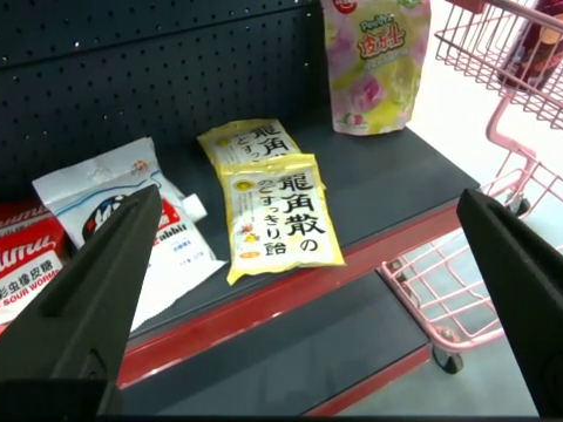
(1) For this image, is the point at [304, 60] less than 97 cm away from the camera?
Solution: Yes.
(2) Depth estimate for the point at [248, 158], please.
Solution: 55.0 cm.
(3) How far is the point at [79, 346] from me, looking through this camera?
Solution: 7.4 cm.
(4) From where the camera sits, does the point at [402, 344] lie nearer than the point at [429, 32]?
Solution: No.
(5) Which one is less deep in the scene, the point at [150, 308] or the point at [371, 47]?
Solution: The point at [150, 308].
